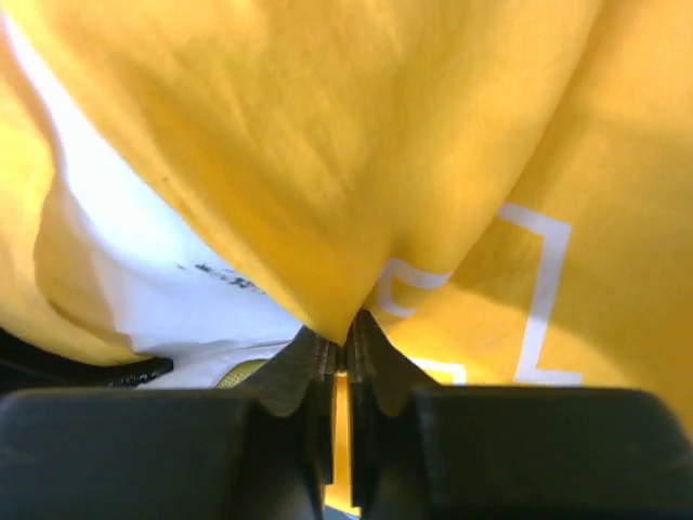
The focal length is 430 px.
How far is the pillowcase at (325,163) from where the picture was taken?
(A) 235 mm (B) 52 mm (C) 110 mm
(C) 110 mm
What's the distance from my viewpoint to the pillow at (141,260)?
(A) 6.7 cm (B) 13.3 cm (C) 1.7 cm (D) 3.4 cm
(B) 13.3 cm
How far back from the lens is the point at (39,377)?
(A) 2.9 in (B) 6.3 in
(B) 6.3 in
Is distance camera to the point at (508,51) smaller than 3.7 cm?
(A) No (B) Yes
(A) No
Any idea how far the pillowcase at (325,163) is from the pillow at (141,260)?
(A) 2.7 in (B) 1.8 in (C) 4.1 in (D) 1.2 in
(A) 2.7 in
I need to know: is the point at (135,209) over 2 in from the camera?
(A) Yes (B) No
(A) Yes
